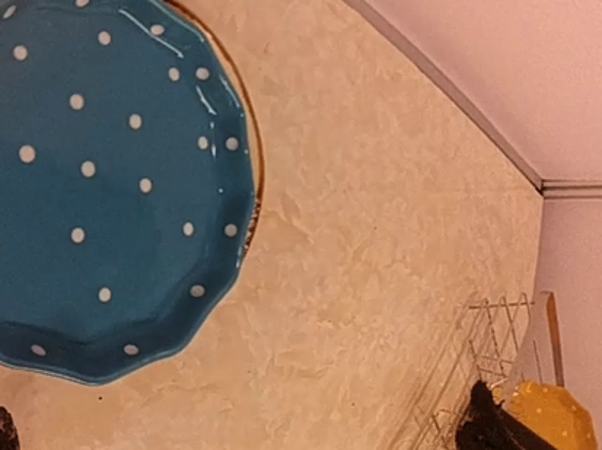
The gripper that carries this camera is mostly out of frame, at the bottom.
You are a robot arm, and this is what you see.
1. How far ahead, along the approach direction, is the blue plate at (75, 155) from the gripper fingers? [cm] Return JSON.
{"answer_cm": 15.7}
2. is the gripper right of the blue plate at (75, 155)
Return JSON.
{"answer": true}
